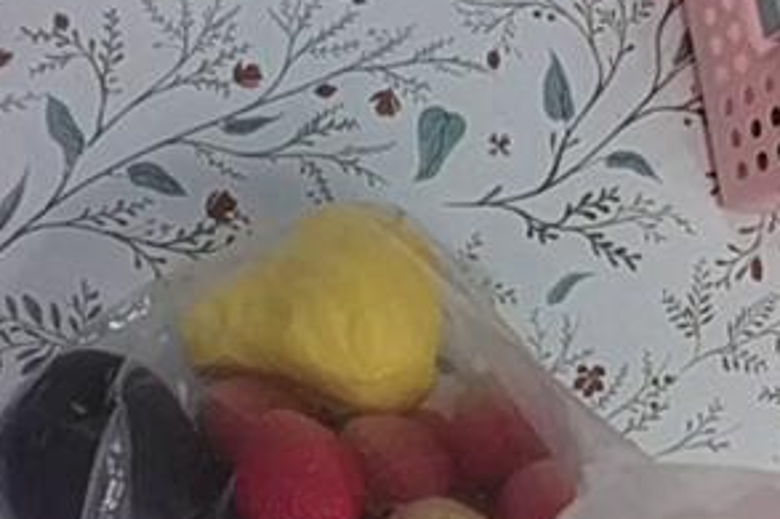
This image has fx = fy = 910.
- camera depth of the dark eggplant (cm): 26.1
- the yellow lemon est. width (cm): 7.6
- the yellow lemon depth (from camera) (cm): 26.2
